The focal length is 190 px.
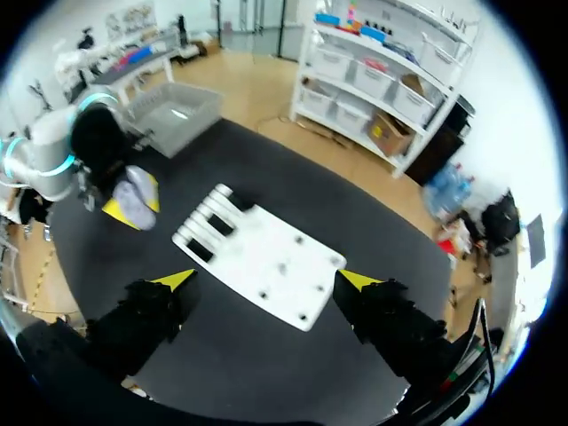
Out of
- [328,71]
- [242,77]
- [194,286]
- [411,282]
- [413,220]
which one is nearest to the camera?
[194,286]

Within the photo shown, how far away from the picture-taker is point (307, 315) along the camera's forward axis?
0.281 metres

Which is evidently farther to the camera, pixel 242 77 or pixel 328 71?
pixel 242 77

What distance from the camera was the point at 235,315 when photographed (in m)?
0.277

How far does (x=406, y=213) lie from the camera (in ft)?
4.271

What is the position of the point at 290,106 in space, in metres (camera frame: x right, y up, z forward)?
(0.187, 1.075, 1.807)

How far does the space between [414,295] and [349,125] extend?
145.9 cm

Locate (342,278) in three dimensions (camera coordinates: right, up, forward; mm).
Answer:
(38, -39, 94)

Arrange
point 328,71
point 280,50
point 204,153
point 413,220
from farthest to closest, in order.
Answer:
point 280,50, point 413,220, point 328,71, point 204,153

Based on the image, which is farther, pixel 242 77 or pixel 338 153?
pixel 242 77

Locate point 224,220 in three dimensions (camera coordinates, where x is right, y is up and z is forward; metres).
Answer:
(-0.092, -0.026, 0.350)

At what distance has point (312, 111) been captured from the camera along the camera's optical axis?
1.523 m

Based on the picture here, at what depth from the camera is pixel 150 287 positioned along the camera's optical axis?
64mm

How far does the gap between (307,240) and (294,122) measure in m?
1.594

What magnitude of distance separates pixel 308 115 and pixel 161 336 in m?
1.777

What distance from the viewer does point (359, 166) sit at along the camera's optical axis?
148.2 cm

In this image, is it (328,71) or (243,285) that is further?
(328,71)

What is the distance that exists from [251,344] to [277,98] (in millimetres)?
2180

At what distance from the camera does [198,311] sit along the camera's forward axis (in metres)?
0.272

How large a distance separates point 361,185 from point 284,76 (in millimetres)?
1963

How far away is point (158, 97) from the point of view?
0.519m

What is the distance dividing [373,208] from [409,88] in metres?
1.129

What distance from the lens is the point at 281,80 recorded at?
2139 millimetres
